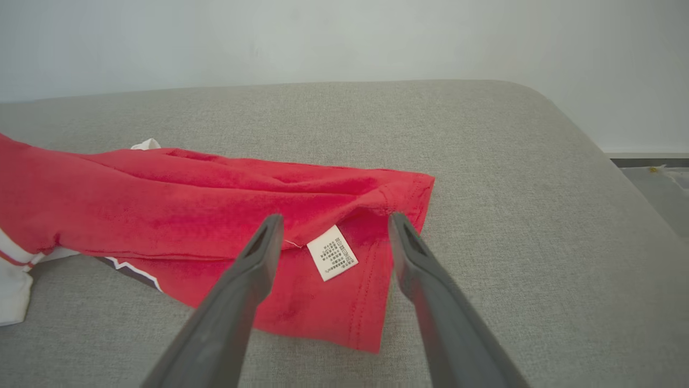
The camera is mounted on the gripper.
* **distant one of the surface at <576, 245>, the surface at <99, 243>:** the surface at <576, 245>
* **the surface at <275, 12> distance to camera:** 18.4 inches
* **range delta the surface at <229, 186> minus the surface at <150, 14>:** -9.4 inches
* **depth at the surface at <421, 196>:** 9.3 inches
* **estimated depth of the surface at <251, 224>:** 8.1 inches
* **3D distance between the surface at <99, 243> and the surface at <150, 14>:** 19.3 inches
